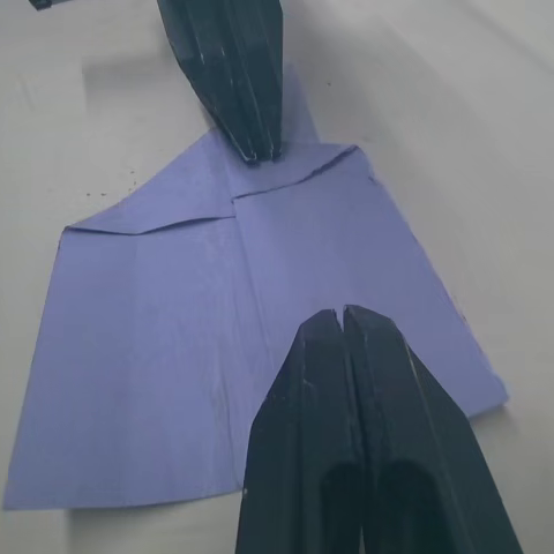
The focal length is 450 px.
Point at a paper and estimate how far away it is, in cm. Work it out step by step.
Pixel: (184, 289)
Endpoints: (10, 468), (408, 230)
Size in pixels = √((408 - 10)² + (468 - 230)²) = 464 px
Real size ≈ 11.1 cm
Distance from the camera = focal length × real size / size in pixels = 450 × 11.1 / 464 = 10.8 cm
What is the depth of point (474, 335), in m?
0.11
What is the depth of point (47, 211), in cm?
14.2
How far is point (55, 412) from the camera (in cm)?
9.8
